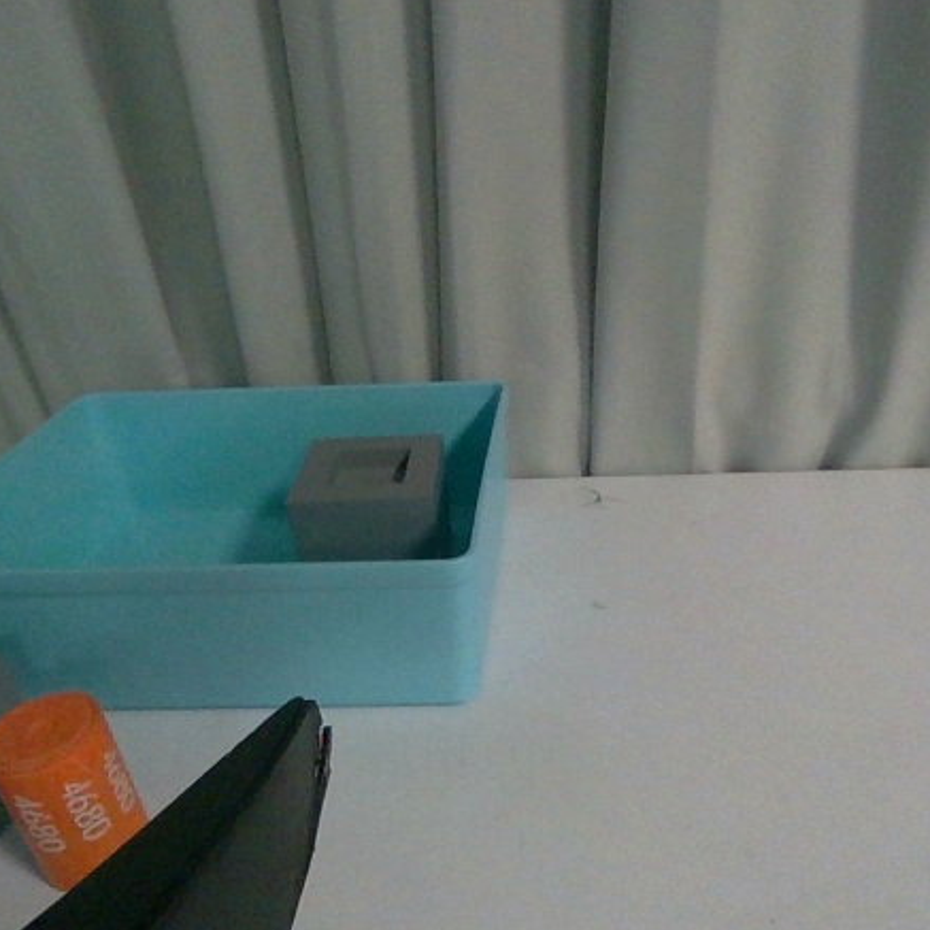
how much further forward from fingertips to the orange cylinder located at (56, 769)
17 cm
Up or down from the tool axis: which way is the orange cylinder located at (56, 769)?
down
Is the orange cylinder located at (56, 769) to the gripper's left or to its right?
left
